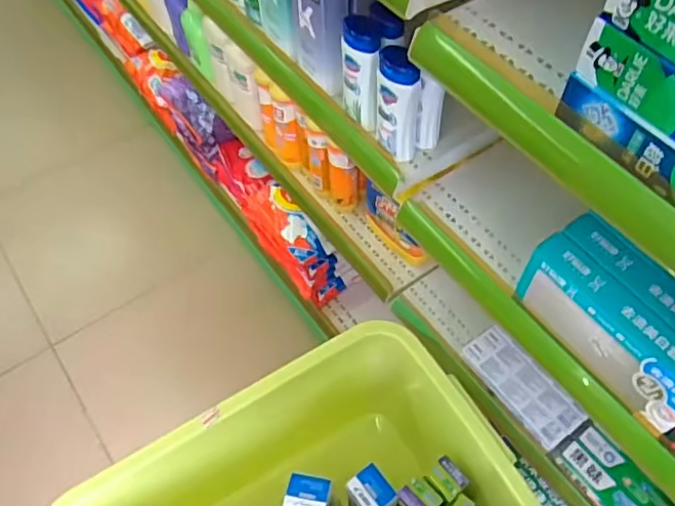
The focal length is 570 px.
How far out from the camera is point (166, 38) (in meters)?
1.48

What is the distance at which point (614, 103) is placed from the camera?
422 millimetres

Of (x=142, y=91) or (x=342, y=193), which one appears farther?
(x=142, y=91)

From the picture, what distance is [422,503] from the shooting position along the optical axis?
0.71m

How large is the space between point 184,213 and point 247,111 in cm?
76.4

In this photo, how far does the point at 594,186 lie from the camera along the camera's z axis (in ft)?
1.57

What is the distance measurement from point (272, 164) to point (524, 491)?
831 mm

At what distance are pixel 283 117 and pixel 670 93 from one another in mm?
792

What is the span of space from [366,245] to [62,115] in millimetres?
1347

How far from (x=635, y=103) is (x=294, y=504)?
1.872 ft

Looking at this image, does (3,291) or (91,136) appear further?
(91,136)

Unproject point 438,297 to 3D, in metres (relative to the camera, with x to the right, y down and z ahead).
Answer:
(0.184, 0.080, 1.020)

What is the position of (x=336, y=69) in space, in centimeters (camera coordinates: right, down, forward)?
(-0.1, -25.4, 79.1)

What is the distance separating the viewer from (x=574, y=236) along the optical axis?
2.016ft

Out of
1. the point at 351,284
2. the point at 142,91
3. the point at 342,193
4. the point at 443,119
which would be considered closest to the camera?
the point at 443,119

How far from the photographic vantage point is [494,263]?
2.399ft

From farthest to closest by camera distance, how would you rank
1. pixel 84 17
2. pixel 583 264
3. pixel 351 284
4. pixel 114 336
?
pixel 84 17, pixel 114 336, pixel 351 284, pixel 583 264

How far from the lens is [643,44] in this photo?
38.5 cm

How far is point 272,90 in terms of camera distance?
1.03 meters

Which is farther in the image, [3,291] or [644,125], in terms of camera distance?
[3,291]

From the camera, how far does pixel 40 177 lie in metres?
1.87

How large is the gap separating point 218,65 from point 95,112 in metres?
0.90

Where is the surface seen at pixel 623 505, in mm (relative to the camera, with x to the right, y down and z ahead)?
(406, 359, 782)
